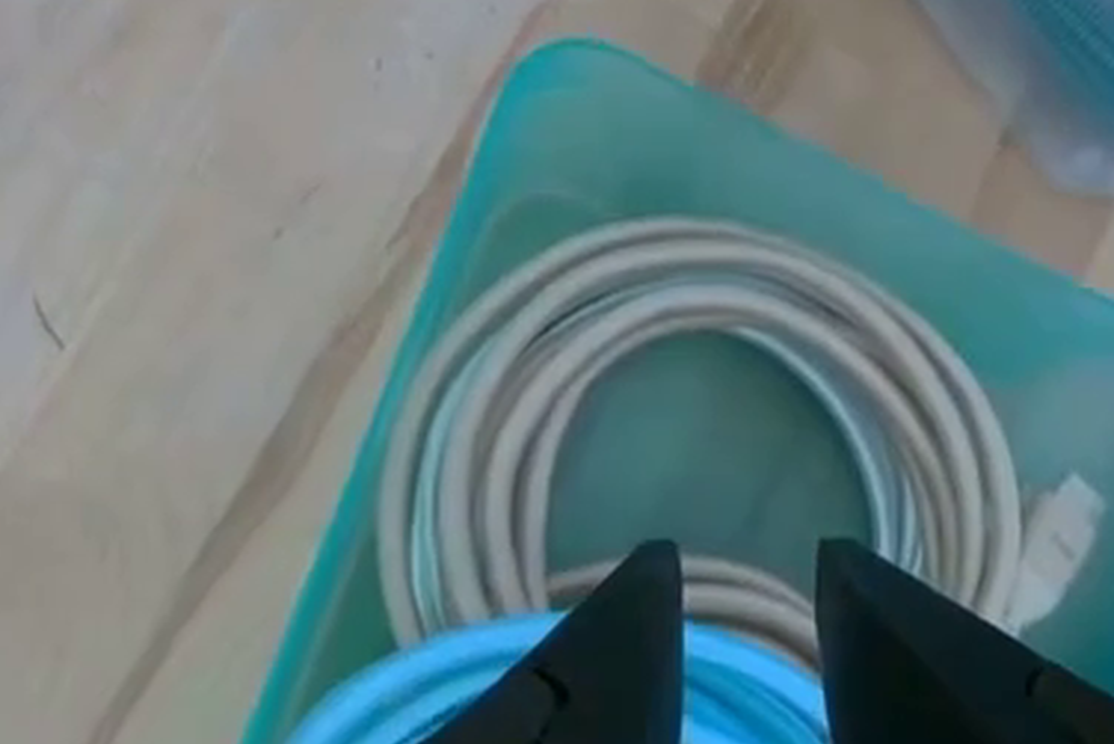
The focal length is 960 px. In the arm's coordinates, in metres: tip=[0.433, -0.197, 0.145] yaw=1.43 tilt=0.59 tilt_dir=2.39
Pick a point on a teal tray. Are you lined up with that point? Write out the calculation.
Teal tray: at (543, 102)
Spot straight below the gripper: (495, 545)
Error right in the image ≈ 0.011 m
Error up in the image ≈ 0.119 m
Image right, in the arm's axes = (cos(yaw), sin(yaw)) = (cos(1.43), sin(1.43)) = (0.140, 0.990)
Image up, in the arm's axes = (-sin(yaw), cos(yaw)) = (-0.990, 0.140)
Move = error right × image right + error up × image up = 0.011 × (0.140, 0.990) + 0.119 × (-0.990, 0.140) = (-0.116, 0.028) m
New position = tip + move = (0.433, -0.197) + (-0.116, 0.028) = (0.317, -0.169) m
Length of the move = √((-0.116)² + 0.028²) = 0.119 m
Lined up (within 0.02 m)? 0.119 ≥ 0.02, so no
